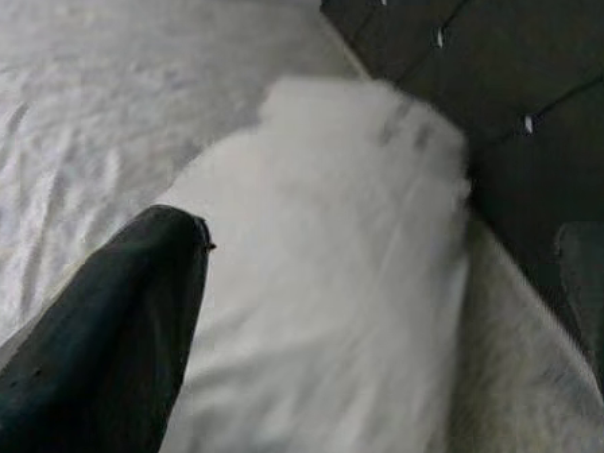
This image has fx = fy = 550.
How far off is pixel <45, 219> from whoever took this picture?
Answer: Approx. 651 millimetres.
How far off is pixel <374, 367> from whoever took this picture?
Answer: Approx. 403 millimetres.
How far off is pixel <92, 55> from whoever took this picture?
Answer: Approx. 1010 millimetres.
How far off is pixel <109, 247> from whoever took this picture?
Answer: Approx. 80 millimetres.
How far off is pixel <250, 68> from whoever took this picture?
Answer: Approx. 1089 millimetres.
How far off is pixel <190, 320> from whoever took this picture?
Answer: Approx. 97 millimetres.
